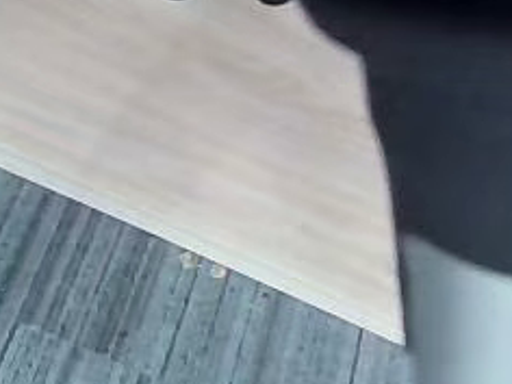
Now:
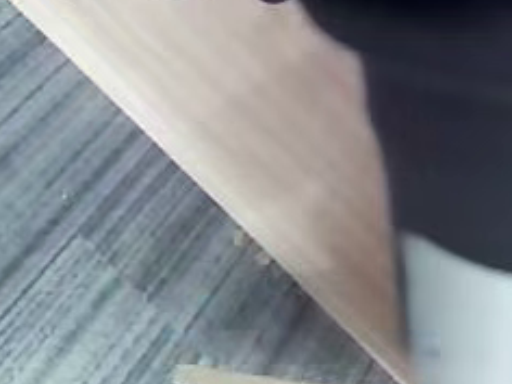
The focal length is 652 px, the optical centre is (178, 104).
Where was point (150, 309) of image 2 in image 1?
[118, 367]
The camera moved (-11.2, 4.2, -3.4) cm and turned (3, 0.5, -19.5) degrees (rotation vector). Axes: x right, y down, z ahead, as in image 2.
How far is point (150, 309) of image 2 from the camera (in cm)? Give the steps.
Match in image 1: (118, 367)
Lens distortion: small
With the camera's turn undone = (118, 367) rotated by (-3, -0.5, 19.5) degrees = (19, 370)
Parallax in x = 19 - 150 = -131 px
Pixels from centre = 19 - 178 = -159 px
Depth = (focal length × move right - pixels from centre × move ahead) / parallax = (652 × (-11.2) - (-159) × (-3.4)) / (-131) = (-7302.4 - 540.6) / (-131) = -7843 / (-131) = 59.9 cm
